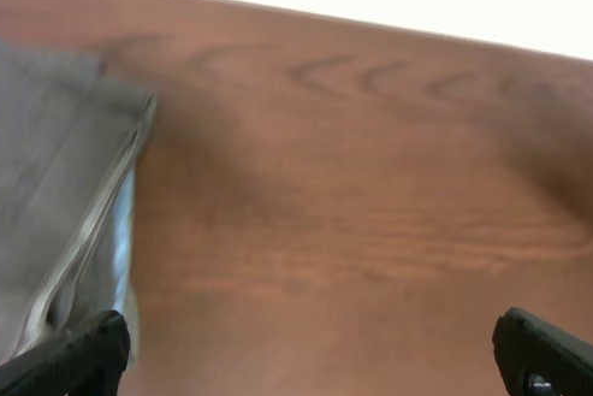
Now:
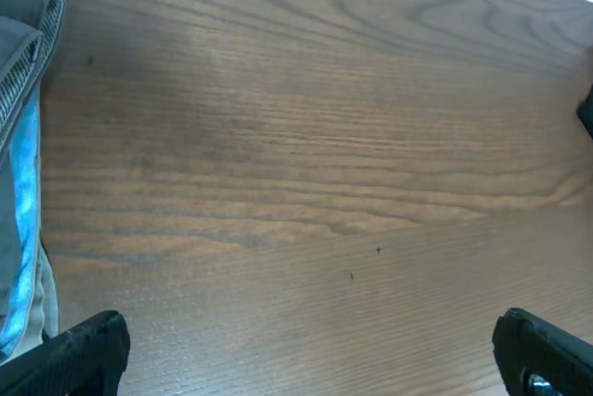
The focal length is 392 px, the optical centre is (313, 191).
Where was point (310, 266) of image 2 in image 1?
[345, 308]
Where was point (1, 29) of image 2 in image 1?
[118, 124]
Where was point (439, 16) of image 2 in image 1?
[457, 89]
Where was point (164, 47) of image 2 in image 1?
[224, 129]
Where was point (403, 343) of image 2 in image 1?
[436, 386]
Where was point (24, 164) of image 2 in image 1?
[121, 218]
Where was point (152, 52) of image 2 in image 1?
[215, 133]
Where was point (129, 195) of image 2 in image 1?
[195, 245]
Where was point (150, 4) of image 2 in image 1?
[215, 97]
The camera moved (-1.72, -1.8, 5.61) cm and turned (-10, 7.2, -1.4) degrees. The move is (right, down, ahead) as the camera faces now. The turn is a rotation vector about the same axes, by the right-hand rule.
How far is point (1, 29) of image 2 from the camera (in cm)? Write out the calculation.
Same point in image 1: (118, 124)
Lens distortion: small
Corrected for the turn = (118, 124) rotated by (10, -7.2, 1.4) degrees = (43, 36)
Parallax in x = 43 − 1 = 42 px
Pixels from centre = 43 − 313 = -270 px
Depth = (focal length × move right − pixels from centre × move ahead) / parallax = (392 × (-1.72) − (-270) × 5.61) / 42 = (-674.24 − (-1514.7)) / 42 = 840.46 / 42 = 20.0 cm
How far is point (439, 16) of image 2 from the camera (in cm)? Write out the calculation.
Same point in image 1: (457, 89)
Lens distortion: small
Corrected for the turn = (457, 89) rotated by (10, -7.2, 1.4) degrees = (413, 20)
Parallax in x = 413 − 439 = -26 px
Pixels from centre = 413 − 313 = 100 px
Depth = (focal length × move right − pixels from centre × move ahead) / parallax = (392 × (-1.72) − 100 × 5.61) / (-26) = (-674.24 − 561) / (-26) = -1235.24 / (-26) = 47.5 cm
